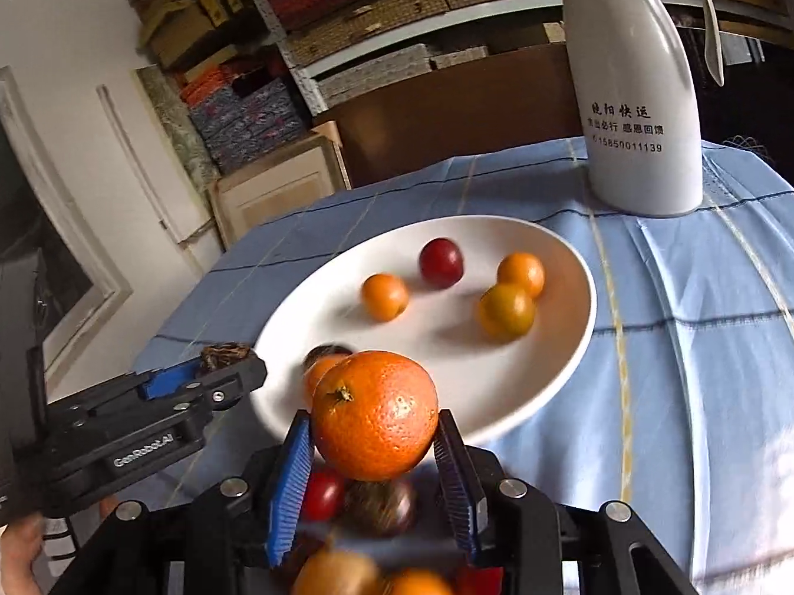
(1) Planning a pinch grasp on the red fruit at (439, 260): how wide is it? No need to be exact.
Solution: 0.04 m.
(2) Let's figure out how wide the orange fruit at (374, 409) is. No need to be exact.
Solution: 0.04 m.
(3) Please tell me the depth of the tall white insulated jug as seen from the camera. No need to be exact.
Solution: 0.21 m.
(4) Report the depth value at the red fruit at (439, 260). No need to be exact.
Solution: 0.29 m.
(5) How far would I have to move to get from the orange fruit at (374, 409) to the red fruit at (439, 260) in a straight line? No need to be exact.
Solution: 0.20 m.
